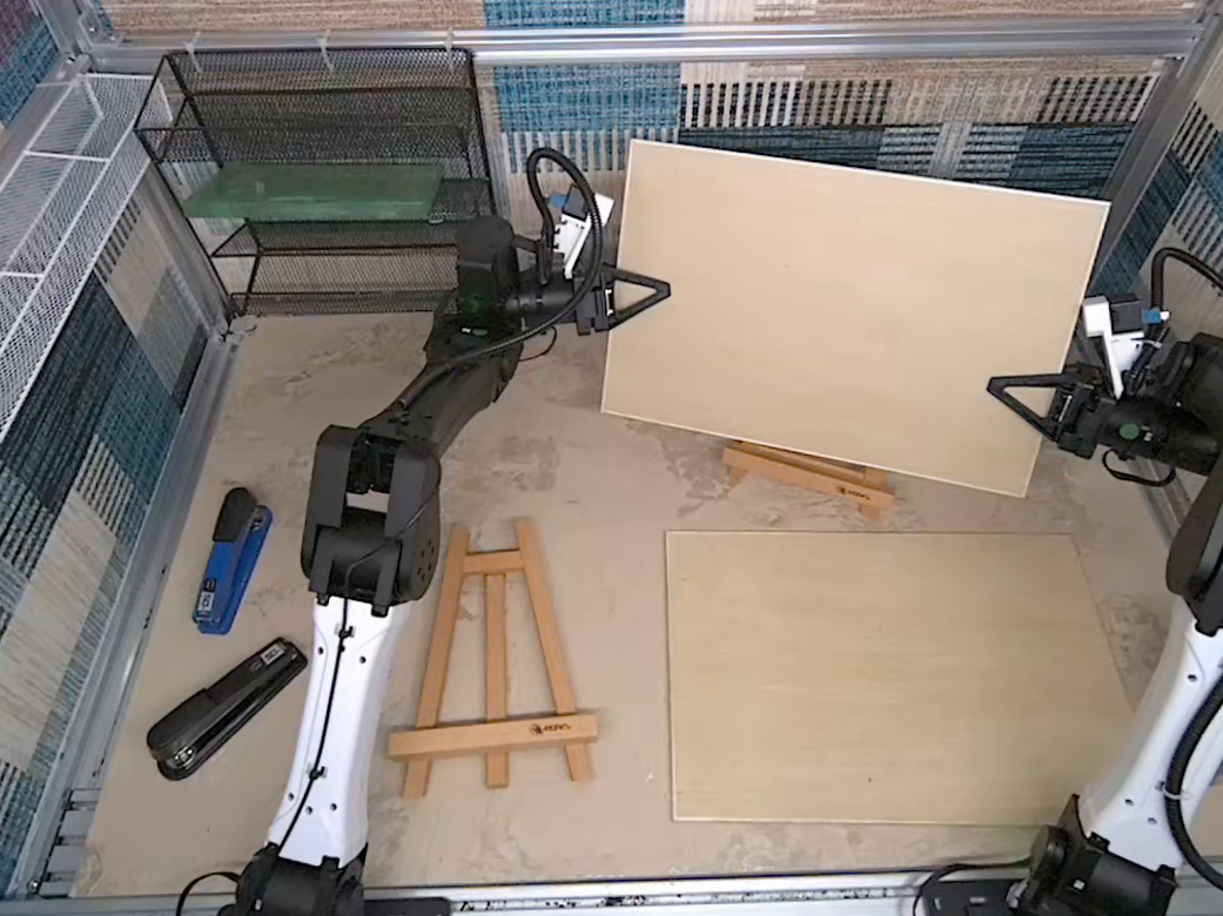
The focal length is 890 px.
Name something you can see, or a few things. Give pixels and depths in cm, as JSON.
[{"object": "green board on shelf", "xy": [241, 189], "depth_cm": 100.7}]
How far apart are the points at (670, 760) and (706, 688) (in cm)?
7.8
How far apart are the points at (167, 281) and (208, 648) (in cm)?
49.0
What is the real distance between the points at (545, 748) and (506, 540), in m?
0.229
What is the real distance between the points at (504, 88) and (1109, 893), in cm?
94.4
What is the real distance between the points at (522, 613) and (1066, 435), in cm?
56.2
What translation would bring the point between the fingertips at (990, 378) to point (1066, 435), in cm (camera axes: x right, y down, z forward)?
4.9, 5.3, -5.0
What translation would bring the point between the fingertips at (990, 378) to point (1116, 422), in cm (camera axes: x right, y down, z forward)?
9.2, 4.1, -5.8
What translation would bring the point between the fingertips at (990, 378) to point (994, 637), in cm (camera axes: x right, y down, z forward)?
2.2, 26.8, 4.4
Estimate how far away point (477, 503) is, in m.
1.034
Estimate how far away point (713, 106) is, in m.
1.055
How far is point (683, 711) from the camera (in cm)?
86.9
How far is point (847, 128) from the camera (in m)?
1.083
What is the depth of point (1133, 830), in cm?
64.7
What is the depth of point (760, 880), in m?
0.812
